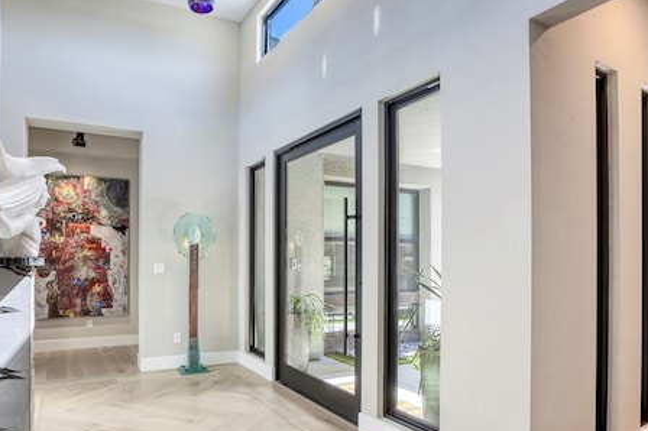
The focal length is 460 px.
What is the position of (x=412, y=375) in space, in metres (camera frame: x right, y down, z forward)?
(0.61, 1.10, 3.11)

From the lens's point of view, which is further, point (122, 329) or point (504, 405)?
point (122, 329)

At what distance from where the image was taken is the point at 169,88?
17.9ft

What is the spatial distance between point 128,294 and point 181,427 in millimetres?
3640

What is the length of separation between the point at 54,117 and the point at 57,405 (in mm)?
2902

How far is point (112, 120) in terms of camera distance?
16.9ft

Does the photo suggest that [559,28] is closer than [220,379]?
Yes

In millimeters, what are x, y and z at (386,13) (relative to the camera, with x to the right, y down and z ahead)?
(428, -1378, 3289)

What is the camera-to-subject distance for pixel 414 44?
302 centimetres

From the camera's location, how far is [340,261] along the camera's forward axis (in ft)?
12.8

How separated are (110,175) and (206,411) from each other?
13.4ft

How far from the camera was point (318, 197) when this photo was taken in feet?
13.7

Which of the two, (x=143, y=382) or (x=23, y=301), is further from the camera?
(x=143, y=382)

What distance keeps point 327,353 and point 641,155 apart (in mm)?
2759

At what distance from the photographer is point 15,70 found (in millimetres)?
4719

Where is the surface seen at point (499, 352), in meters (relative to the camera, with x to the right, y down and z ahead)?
(0.90, 0.70, 2.34)

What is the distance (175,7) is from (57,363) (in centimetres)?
442

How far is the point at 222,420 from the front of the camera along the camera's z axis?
11.4 feet

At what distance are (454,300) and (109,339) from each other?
544 cm

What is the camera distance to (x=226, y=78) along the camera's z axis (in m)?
5.83

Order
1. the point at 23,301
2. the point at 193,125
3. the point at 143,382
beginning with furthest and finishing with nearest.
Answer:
the point at 193,125 → the point at 143,382 → the point at 23,301

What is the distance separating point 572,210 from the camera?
8.05ft

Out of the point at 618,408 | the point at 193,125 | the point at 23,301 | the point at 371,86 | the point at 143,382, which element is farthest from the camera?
the point at 193,125
